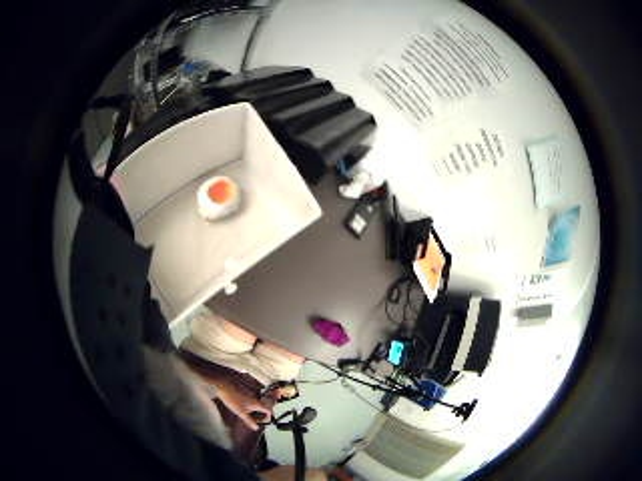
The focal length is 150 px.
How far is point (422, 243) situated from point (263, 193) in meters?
0.64

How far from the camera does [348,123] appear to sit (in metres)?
0.35

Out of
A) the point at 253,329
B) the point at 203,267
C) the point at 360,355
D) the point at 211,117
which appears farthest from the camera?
the point at 360,355

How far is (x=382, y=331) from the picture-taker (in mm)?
564

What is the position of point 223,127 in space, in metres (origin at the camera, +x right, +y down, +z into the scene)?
(-0.186, -0.191, 0.204)

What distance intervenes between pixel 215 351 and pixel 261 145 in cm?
59.1

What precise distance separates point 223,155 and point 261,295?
0.37m

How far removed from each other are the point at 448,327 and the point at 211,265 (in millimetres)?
1397

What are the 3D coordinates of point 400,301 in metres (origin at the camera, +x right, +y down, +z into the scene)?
(0.363, 0.342, 0.653)

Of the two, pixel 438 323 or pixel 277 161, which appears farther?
pixel 438 323

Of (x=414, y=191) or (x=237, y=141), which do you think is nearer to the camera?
(x=237, y=141)

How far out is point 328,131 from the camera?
313mm

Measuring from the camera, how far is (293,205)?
0.983 feet

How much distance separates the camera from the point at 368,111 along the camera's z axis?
17.18 inches

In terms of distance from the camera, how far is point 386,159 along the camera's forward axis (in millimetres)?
566

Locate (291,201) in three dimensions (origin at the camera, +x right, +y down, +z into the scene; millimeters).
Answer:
(-68, -61, 296)

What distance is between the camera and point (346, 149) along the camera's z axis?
0.33m

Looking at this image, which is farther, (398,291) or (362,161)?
(398,291)

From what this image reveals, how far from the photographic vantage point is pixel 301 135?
0.29m

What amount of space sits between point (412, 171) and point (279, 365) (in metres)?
0.91

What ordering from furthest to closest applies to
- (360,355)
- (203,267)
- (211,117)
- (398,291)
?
(398,291)
(360,355)
(203,267)
(211,117)

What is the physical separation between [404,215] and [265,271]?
714mm

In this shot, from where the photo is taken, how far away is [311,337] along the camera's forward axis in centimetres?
41.7
